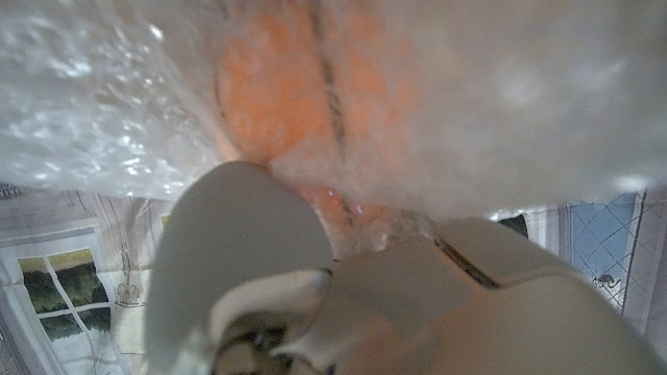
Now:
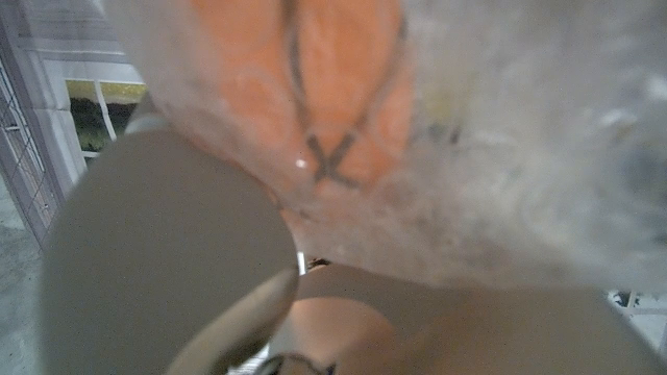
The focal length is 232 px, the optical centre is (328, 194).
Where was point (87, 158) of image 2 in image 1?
[42, 320]
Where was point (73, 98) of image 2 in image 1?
[25, 272]
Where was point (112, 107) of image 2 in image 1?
[60, 273]
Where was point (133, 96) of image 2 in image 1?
[79, 259]
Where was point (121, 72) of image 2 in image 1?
[66, 244]
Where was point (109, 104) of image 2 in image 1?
[58, 271]
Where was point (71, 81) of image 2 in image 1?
[23, 259]
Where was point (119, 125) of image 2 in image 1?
[69, 286]
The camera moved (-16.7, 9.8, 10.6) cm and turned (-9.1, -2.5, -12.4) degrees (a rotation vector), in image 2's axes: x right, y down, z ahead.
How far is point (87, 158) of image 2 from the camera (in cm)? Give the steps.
In image 1: (42, 320)
Lens distortion: small, but non-square pixels can throw off triangulation
Estimated depth: about 48.3 cm
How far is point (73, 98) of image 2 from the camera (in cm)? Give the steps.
In image 1: (25, 272)
Lens distortion: small, but non-square pixels can throw off triangulation
Estimated depth: about 43.7 cm
